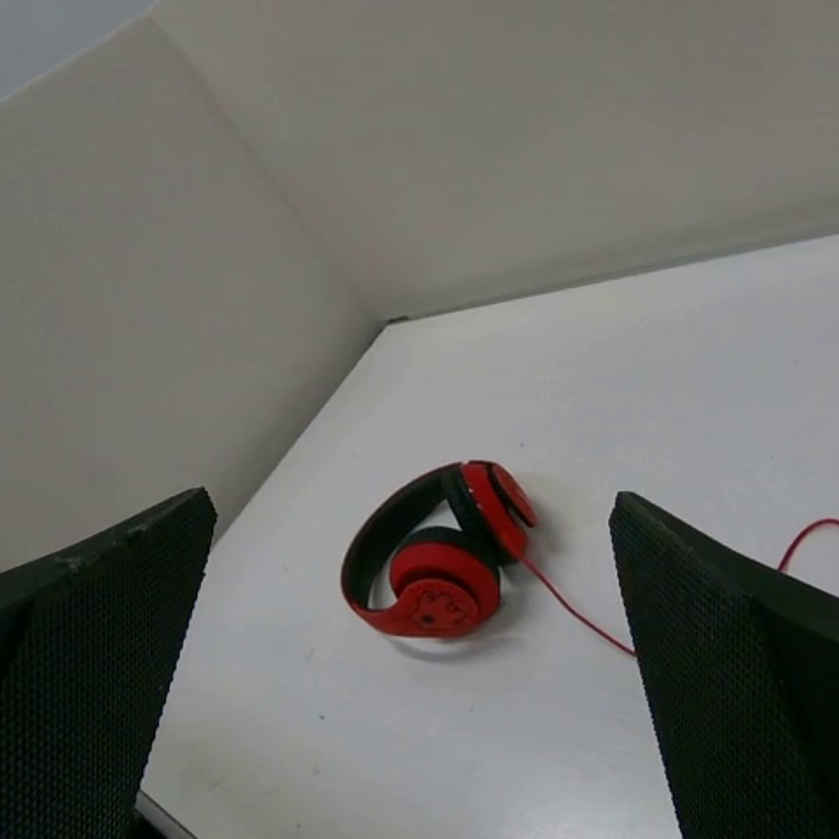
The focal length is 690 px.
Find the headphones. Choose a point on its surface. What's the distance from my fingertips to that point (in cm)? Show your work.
Where the fingertips would meet: at (409, 502), depth ≈ 14.9 cm
Headphones: at (443, 567), depth ≈ 50.5 cm
Forward = object depth - fingertip depth = 50.5 - 14.9 = 35.6 cm
Right of the fingertips ≈ 1.0 cm
Down from the fingertips ≈ 9.3 cm
Distance = sqrt(forward^2 + right^2 + down^2) = sqrt(35.6^2 + 1.0^2 + 9.3^2) = 36.8 cm
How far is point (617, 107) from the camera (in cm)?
70.5
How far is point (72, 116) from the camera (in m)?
0.845
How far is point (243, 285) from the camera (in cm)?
100.2
